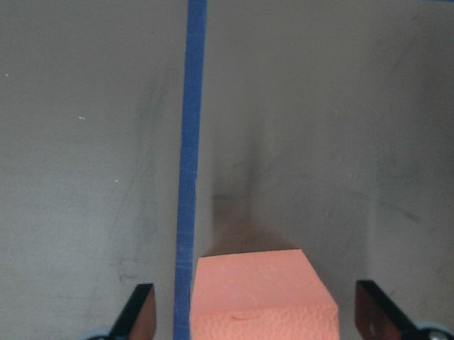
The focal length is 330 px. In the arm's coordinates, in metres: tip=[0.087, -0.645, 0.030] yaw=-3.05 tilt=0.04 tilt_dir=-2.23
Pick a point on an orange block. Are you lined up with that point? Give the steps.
Orange block: at (264, 295)
Spot straight below the gripper: (253, 289)
Offset right in the picture ≈ 0.004 m
Offset up in the picture ≈ 0.006 m
Picture right, in the arm's axes = (cos(yaw), sin(yaw)) = (cos(-3.05), sin(-3.05)) = (-0.996, -0.091)
Picture up, in the arm's axes = (-sin(yaw), cos(yaw)) = (0.091, -0.996)
Move = offset right × picture right + offset up × picture up = 0.004 × (-0.996, -0.091) + 0.006 × (0.091, -0.996) = (-0.003, -0.006) m
New position = tip + move = (0.087, -0.645) + (-0.003, -0.006) = (0.084, -0.651) m
Distance to move = √((-0.003)² + (-0.006)²) = 0.007 m
Lined up (within 0.02 m)? 0.007 < 0.02, so yes
